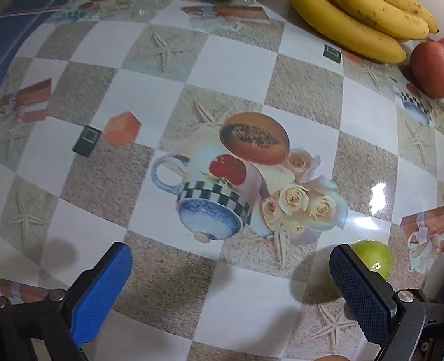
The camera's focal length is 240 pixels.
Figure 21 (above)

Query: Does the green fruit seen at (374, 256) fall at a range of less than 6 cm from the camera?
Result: No
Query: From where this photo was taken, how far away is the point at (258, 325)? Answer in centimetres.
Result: 14 cm
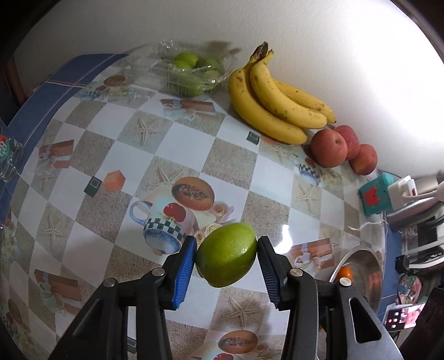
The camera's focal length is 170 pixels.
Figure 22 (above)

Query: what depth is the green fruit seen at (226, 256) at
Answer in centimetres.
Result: 10 cm
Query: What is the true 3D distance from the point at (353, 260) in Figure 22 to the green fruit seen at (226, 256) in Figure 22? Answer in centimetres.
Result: 28 cm
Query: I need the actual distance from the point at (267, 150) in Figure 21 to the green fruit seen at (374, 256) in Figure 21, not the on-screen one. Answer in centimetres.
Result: 11 cm
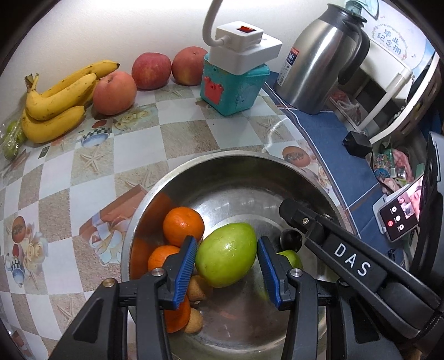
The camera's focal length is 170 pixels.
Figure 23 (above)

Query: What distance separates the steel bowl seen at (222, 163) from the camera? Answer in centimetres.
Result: 17 cm
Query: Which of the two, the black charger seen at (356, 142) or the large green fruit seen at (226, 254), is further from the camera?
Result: The black charger
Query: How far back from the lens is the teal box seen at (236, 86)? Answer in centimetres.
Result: 19 cm
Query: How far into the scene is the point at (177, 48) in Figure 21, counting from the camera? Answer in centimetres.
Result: 19 cm
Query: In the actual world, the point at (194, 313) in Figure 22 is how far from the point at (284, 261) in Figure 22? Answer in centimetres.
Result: 14 cm
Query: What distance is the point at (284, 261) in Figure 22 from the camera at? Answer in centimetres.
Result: 9 cm
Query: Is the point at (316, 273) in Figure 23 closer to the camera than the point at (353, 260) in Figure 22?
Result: Yes
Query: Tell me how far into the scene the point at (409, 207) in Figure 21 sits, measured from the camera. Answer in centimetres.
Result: 17 cm
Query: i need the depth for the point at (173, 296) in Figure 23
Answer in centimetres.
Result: 6 cm
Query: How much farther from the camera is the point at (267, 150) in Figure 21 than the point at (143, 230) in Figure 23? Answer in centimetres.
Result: 4 cm
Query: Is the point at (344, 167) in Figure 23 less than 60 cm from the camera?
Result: Yes
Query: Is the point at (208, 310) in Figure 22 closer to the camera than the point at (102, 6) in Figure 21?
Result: Yes
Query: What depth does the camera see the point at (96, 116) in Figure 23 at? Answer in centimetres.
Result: 20 cm
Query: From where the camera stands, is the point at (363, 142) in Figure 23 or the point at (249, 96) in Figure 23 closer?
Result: The point at (249, 96) in Figure 23
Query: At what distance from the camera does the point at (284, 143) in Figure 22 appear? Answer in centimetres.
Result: 28 cm
